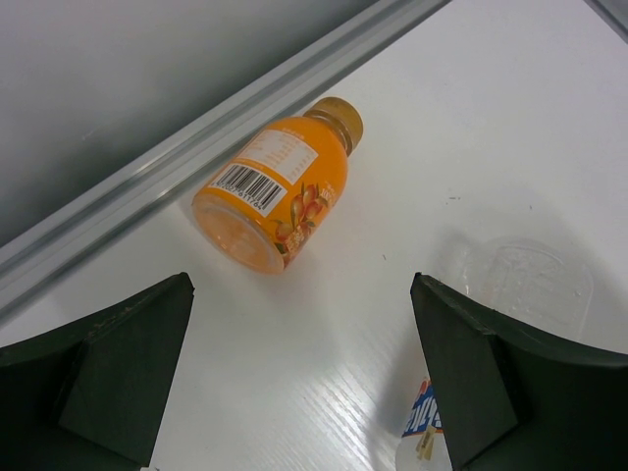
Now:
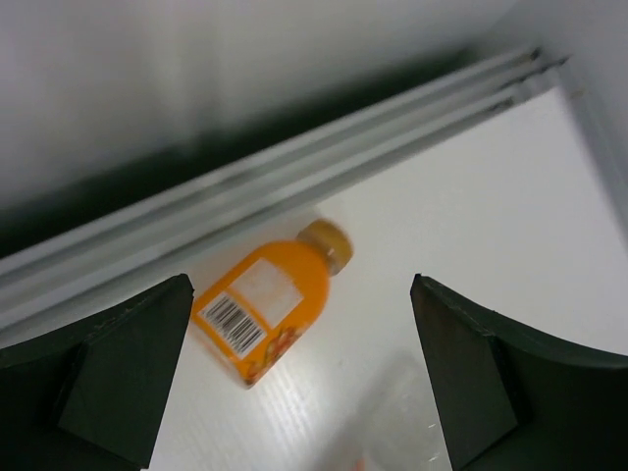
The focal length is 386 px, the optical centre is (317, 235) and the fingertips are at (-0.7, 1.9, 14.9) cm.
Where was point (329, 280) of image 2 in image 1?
[343, 151]
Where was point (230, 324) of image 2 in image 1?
[243, 184]
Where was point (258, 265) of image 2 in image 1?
[262, 135]
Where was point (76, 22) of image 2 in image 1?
out of view
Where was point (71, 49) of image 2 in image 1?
out of view
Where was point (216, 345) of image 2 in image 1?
[232, 207]
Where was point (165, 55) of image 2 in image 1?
out of view
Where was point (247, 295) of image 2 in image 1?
[256, 158]
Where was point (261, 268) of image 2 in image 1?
[266, 135]
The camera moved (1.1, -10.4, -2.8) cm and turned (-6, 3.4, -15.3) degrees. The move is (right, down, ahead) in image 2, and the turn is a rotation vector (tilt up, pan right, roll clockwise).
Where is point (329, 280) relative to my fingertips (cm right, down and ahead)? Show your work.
Match in image 1: (343, 151)
Lens distortion: small
With the camera's turn undone = (343, 151) rotated by (6, -3.4, 15.3) degrees = (348, 116)
Shift in y = 116 - 280 = -164 px
Pixels from centre = 116 - 235 = -119 px
Depth = (focal length * move down - pixels from centre * move ahead) / shift = (386 * (-10.4) - (-119) * (-2.8)) / (-164) = (-4014.4 - 333.2) / (-164) = -4347.6 / (-164) = 26.5 cm
Right of the camera = (x - centre x) * depth / focal length = (329 - 317) * 26.5 / 386 = 0.8 cm
Down from the camera = (y - centre y) * depth / focal length = (280 - 235) * 26.5 / 386 = 3.1 cm
From the fingertips = (right, down, depth) - fingertips = (0.8, 3.1, 26.5) - (-0.7, 1.9, 14.9) = (1.5, 1.2, 11.6) cm
Would closing now pinch that exact spot? no
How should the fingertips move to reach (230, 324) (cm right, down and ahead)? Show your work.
Match in image 1: (243, 184)
Lens distortion: small
With the camera's turn undone = (243, 184) rotated by (6, -3.4, 15.3) degrees = (240, 120)
Shift in y = 120 - 324 = -204 px
Pixels from centre = 120 - 235 = -115 px
Depth = (focal length * move down - pixels from centre * move ahead) / shift = (386 * (-10.4) - (-115) * (-2.8)) / (-204) = (-4014.4 - 322) / (-204) = -4336.4 / (-204) = 21.3 cm
Right of the camera = (x - centre x) * depth / focal length = (230 - 317) * 21.3 / 386 = -4.8 cm
Down from the camera = (y - centre y) * depth / focal length = (324 - 235) * 21.3 / 386 = 4.9 cm
From the fingertips = (right, down, depth) - fingertips = (-4.8, 4.9, 21.3) - (-0.7, 1.9, 14.9) = (-4.1, 3.0, 6.4) cm
Would closing now pinch that exact spot? no
